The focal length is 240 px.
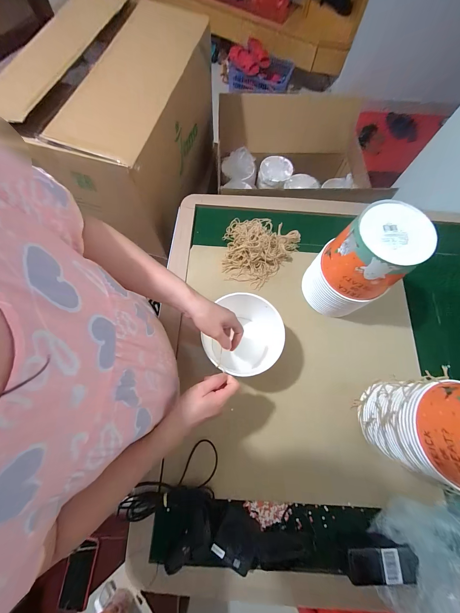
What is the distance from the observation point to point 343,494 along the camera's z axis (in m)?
0.492

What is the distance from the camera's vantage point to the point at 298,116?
1186 millimetres

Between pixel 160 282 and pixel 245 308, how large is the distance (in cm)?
28.2

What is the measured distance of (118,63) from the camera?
68.6 centimetres

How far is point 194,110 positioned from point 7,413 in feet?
3.288

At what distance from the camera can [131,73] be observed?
677mm

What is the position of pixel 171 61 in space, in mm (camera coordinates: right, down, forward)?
(-171, -721, 696)

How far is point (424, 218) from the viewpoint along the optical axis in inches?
16.01

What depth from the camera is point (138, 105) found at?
0.652 m

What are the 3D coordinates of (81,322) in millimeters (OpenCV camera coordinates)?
(-148, 16, 235)

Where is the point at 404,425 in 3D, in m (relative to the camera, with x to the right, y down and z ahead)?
(0.305, 0.208, 0.414)

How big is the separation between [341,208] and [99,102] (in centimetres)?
75.7

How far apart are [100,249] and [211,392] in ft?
0.896

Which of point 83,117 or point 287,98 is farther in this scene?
point 287,98

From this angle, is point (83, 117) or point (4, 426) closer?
point (4, 426)

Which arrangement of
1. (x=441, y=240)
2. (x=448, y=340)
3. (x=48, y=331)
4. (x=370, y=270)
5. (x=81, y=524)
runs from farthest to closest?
(x=441, y=240), (x=448, y=340), (x=370, y=270), (x=81, y=524), (x=48, y=331)

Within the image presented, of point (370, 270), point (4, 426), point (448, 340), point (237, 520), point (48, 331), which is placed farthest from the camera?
point (448, 340)

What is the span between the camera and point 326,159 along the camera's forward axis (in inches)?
48.30

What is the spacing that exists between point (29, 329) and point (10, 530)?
15.7 centimetres

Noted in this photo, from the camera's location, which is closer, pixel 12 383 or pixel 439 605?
pixel 12 383

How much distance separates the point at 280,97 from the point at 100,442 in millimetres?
1490

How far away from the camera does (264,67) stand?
1781 mm

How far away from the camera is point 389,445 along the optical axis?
0.461 m
